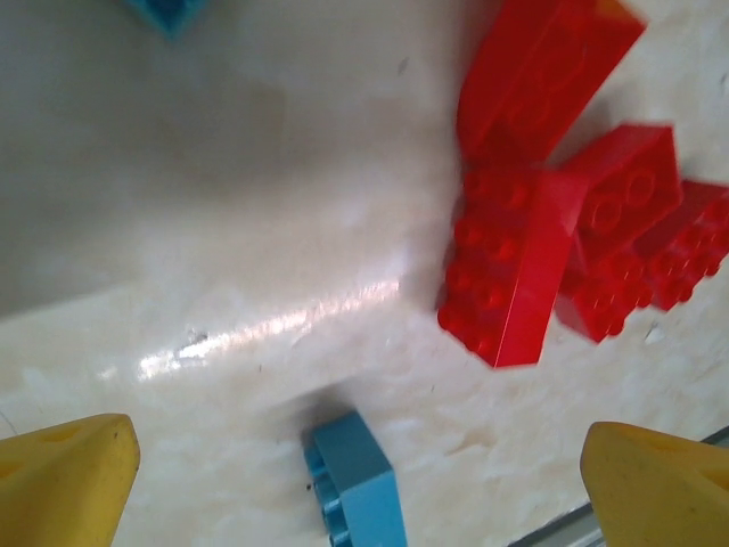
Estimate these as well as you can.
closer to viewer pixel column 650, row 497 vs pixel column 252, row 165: Pixel column 650, row 497.
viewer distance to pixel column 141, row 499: 148 millimeters.
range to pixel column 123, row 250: 120 millimeters.
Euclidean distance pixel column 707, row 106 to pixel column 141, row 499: 263 millimeters.
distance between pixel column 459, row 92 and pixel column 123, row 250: 110 millimeters.
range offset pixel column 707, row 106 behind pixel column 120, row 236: 65 millimeters.
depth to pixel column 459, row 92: 141 millimeters.
